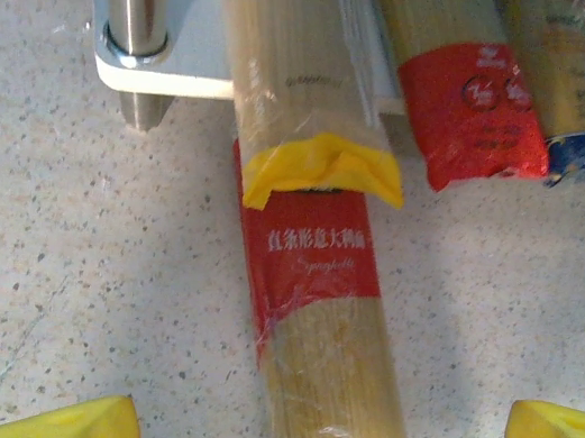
Any idea how far the red pack at <473, 117> is from the metal leg at <138, 24>?
~16.7 centimeters
which is nearer, the red pack at <473, 117> or the metal leg at <138, 24>
the metal leg
What gripper opening do I need for the red pack at <473, 117>?
~6.5 centimeters
